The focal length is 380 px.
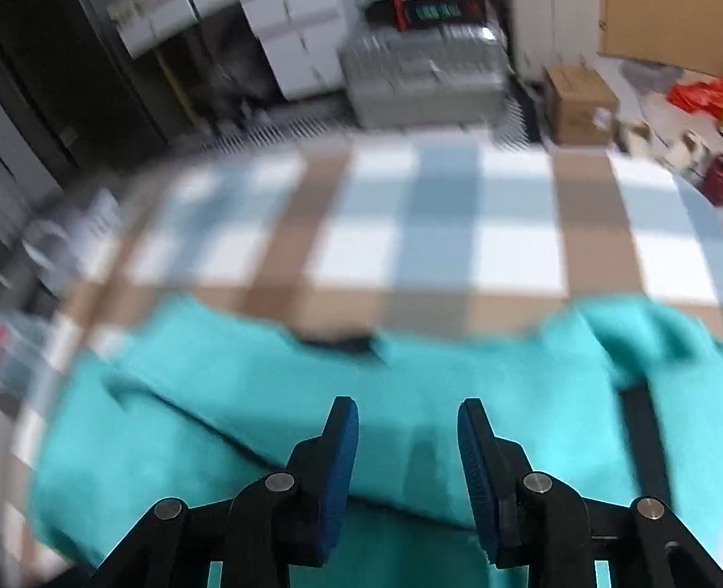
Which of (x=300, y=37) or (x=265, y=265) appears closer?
(x=265, y=265)

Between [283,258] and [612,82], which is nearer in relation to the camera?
[283,258]

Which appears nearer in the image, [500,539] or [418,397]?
[500,539]

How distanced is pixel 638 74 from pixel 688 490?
1.63m

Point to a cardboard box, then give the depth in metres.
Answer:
[580,106], 0.766 metres

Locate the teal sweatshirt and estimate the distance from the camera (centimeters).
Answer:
(397, 407), 17.6 centimeters

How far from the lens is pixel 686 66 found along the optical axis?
1.02 m

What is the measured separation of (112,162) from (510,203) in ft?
7.05

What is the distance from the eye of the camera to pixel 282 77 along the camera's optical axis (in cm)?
122.2

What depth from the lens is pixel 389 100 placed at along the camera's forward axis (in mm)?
969

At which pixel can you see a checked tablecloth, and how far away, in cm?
[440,252], 27.0 cm

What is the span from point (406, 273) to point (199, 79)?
1.65m

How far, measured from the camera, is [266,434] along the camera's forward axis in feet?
0.63

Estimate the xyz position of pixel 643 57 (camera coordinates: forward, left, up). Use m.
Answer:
(1.097, -1.175, 1.060)

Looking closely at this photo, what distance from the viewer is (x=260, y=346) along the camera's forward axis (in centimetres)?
23.5

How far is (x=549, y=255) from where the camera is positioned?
245 mm

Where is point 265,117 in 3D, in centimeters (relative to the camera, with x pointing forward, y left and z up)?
(139.9, 39.8, 70.3)

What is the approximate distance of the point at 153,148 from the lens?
60.90 inches

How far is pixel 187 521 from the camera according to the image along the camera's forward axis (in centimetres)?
6.7

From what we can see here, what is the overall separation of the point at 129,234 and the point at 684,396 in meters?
0.53
